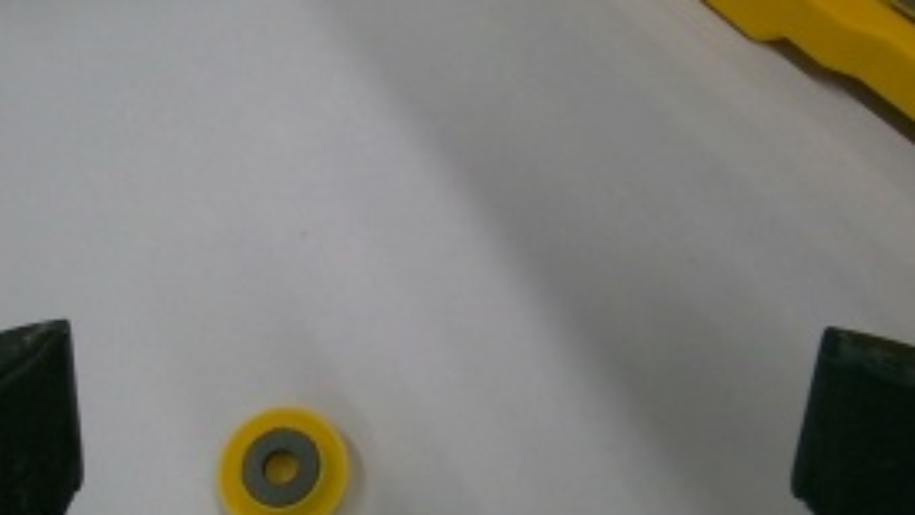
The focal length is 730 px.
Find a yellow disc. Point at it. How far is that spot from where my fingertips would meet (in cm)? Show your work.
Where the fingertips would meet: at (420, 332), depth ≈ 11.2 cm
Yellow disc: at (301, 483), depth ≈ 16.5 cm
Ahead = object depth − fingertip depth = 16.5 − 11.2 = 5.3 cm
Right of the fingertips ≈ -2.3 cm
Down from the fingertips ≈ 3.7 cm
Total distance = √(ahead² + right² + down²) = √(5.3² + (-2.3)² + 3.7²) = 6.9 cm
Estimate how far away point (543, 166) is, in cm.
21.1
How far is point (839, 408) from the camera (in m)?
0.08
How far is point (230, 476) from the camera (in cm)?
16.8
